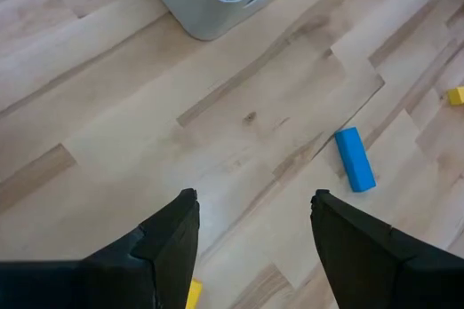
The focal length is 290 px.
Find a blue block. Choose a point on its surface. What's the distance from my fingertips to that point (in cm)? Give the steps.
Where the fingertips would meet: pixel (256, 202), depth ~ 11.0 cm
Blue block: pixel (348, 141), depth ~ 33.9 cm
Forward = object depth - fingertip depth = 33.9 - 11.0 = 22.9 cm
Right of the fingertips ~ 13.0 cm
Down from the fingertips ~ -3.1 cm
Distance = sqrt(forward**2 + right**2 + down**2) = sqrt(22.9**2 + 13.0**2 + (-3.1)**2) = 26.5 cm
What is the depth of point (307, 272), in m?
0.311
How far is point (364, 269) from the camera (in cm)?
7.0
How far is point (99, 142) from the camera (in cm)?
26.4
